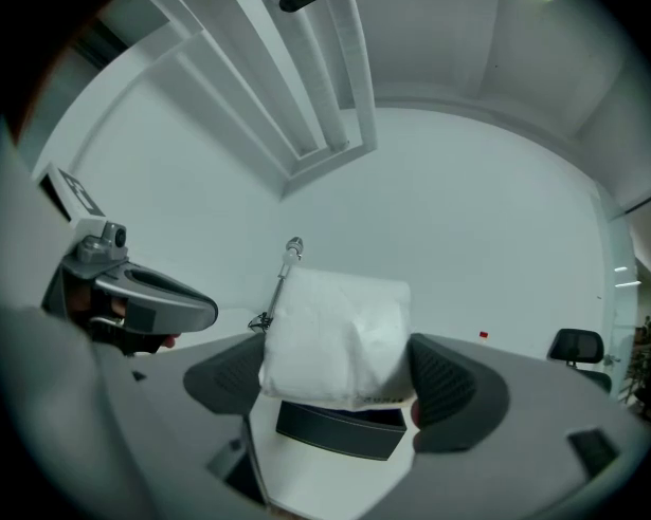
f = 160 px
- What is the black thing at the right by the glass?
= It looks like the back of a black office chair.
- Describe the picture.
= A wide-angle view shows a gripper holding a soft white packet above a white surface, with pale walls, a black chair and another gripper-like device around it.
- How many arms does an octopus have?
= An octopus has eight arms.
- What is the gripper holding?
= A soft white packet
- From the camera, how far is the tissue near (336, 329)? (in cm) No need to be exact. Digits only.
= 8
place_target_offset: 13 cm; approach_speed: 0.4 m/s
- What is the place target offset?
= The place target offset is 13 cm.
